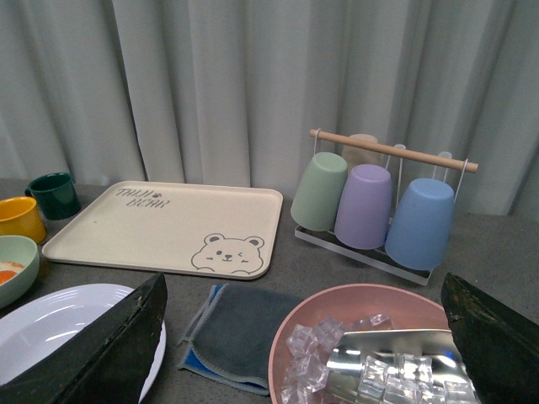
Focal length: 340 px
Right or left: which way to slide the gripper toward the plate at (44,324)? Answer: left
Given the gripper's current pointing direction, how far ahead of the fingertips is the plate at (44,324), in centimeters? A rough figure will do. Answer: approximately 20cm
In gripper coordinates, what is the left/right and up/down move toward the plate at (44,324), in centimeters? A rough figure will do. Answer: left: 28cm, down: 26cm
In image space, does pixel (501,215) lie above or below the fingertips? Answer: above
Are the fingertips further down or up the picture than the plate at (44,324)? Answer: up
